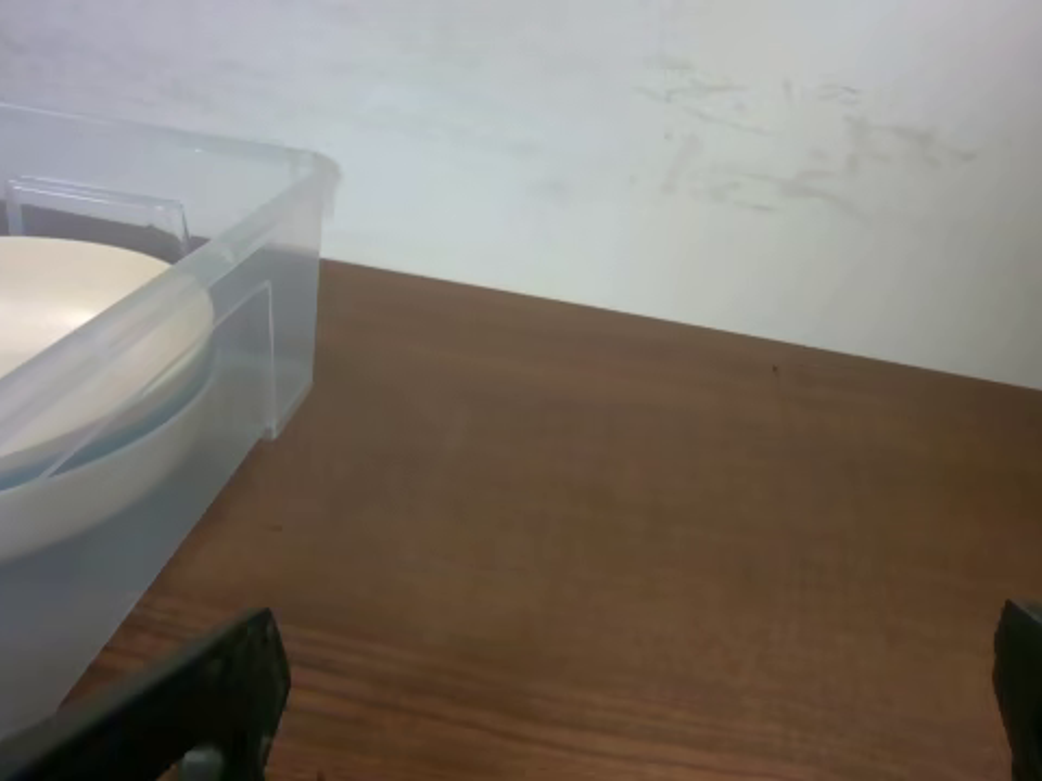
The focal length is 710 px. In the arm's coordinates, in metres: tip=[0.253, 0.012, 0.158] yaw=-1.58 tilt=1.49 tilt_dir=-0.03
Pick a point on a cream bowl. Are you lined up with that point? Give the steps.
Cream bowl: pixel (66, 293)
Spot straight below the gripper: below the picture
Offset right in the picture ≈ -0.279 m
Offset up in the picture ≈ 0.274 m
Picture right, in the arm's axes = (cos(yaw), sin(yaw)) = (cos(-1.58), sin(-1.58)) = (-0.009, -1.000)
Picture up, in the arm's axes = (-sin(yaw), cos(yaw)) = (1.000, -0.009)
Move = offset right × picture right + offset up × picture up = -0.279 × (-0.009, -1.000) + 0.274 × (1.000, -0.009) = (0.277, 0.277) m
Target = tip + move = (0.253, 0.012) + (0.277, 0.277) = (0.530, 0.289) m
Length of the move = √(0.277² + 0.277²) = 0.392 m
Lined up (within 0.02 m)? 0.392 ≥ 0.02, so no
